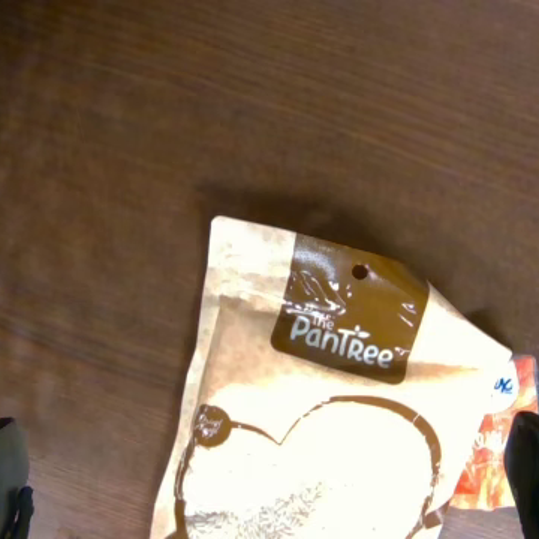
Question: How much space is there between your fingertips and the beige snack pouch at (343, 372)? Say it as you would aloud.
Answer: one hundred fifty-six millimetres

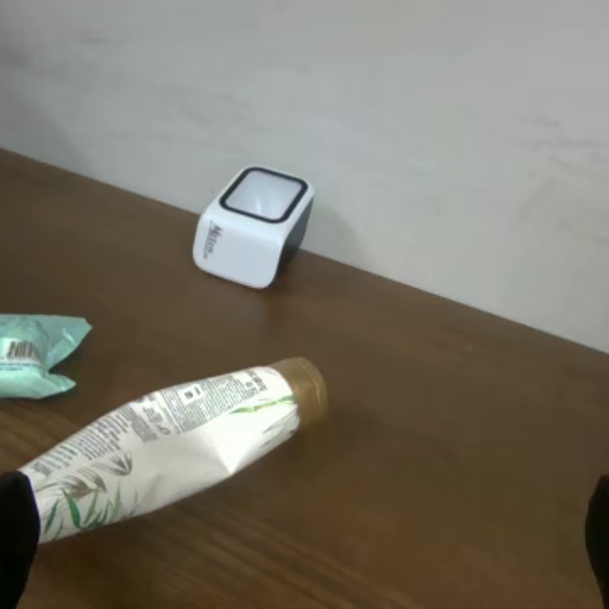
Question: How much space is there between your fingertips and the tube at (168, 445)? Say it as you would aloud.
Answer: two hundred fourteen millimetres

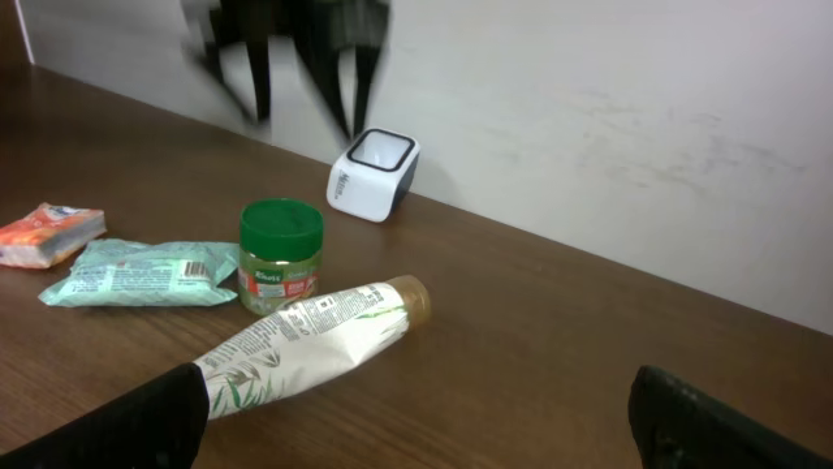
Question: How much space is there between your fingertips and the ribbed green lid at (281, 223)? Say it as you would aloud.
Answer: two hundred sixty-three millimetres

